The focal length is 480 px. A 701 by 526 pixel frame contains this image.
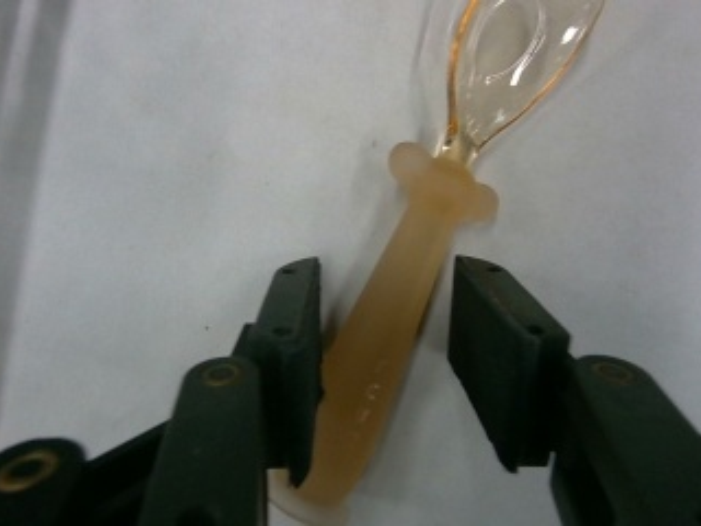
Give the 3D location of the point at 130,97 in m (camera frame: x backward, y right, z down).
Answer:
(-0.111, -0.052, -0.039)

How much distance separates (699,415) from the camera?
0.110 meters

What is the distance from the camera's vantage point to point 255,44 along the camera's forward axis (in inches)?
4.34

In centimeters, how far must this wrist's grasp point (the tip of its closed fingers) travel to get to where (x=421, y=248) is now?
1.4

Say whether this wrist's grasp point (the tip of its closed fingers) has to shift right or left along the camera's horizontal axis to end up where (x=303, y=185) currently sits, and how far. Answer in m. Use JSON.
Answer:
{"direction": "left", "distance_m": 0.020}

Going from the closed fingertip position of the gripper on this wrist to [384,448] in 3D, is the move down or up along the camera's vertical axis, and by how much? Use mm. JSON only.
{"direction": "down", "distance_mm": 36}

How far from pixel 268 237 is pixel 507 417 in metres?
0.065

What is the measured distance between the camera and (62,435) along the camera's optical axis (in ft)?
0.365

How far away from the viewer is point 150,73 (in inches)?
4.35

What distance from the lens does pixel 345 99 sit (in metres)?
0.110

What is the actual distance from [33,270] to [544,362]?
11.2 centimetres

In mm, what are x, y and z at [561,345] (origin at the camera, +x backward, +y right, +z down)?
(-69, 31, 12)

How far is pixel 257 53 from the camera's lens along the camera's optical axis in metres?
0.110

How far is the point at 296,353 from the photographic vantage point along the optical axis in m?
0.067

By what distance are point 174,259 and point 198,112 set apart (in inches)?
1.37

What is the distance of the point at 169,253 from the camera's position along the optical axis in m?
0.111

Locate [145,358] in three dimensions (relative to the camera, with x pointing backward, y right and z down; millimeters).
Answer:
(-111, -48, 22)

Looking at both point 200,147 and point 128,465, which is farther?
point 200,147

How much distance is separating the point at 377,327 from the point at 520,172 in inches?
1.98

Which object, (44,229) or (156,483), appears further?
(44,229)

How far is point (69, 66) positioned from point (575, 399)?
0.410 ft

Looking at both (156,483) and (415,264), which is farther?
(415,264)

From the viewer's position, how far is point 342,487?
0.104 m

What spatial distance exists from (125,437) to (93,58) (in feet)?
0.294

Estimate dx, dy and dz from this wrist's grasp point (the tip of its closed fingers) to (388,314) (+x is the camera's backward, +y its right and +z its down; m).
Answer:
(0.018, -0.001, 0.003)
